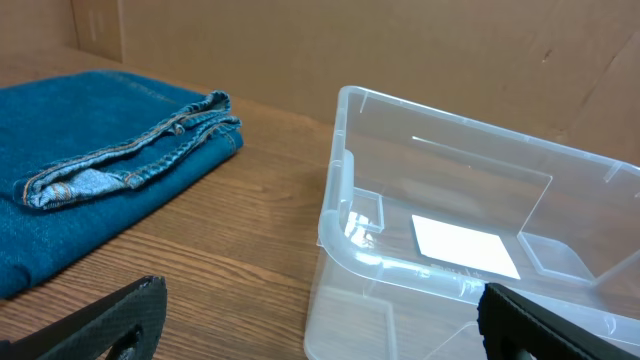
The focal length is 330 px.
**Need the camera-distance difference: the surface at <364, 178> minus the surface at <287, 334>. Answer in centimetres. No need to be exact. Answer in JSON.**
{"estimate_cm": 18}

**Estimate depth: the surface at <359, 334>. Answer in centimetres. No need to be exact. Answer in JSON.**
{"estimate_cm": 21}

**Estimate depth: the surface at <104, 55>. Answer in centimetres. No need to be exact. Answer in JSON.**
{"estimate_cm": 63}

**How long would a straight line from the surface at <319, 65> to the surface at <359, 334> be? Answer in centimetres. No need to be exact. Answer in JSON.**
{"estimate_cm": 48}

